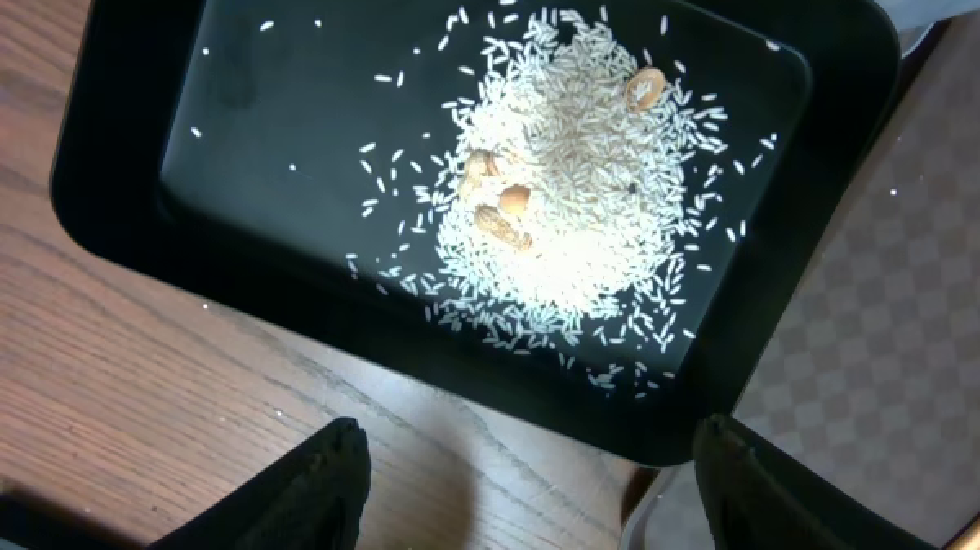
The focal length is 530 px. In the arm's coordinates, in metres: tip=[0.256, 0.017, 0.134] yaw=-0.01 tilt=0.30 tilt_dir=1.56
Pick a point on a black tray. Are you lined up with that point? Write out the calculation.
Black tray: pixel (187, 206)
Going straight down, the gripper lands at: (524, 285)
Gap right in the picture ≈ -0.149 m
Gap up in the picture ≈ 0.033 m
Picture right, in the arm's axes = (cos(yaw), sin(yaw)) = (cos(-0.01), sin(-0.01)) = (1.000, -0.010)
Picture up, in the arm's axes = (-sin(yaw), cos(yaw)) = (0.010, 1.000)
Move = gap right × picture right + gap up × picture up = -0.149 × (1.000, -0.010) + 0.033 × (0.010, 1.000) = (-0.149, 0.034) m
Target = tip + move = (0.256, 0.017) + (-0.149, 0.034) = (0.107, 0.051) m
Distance to move = √((-0.149)² + 0.034²) = 0.153 m
Lined up (within 0.02 m)? 0.153 ≥ 0.02, so no
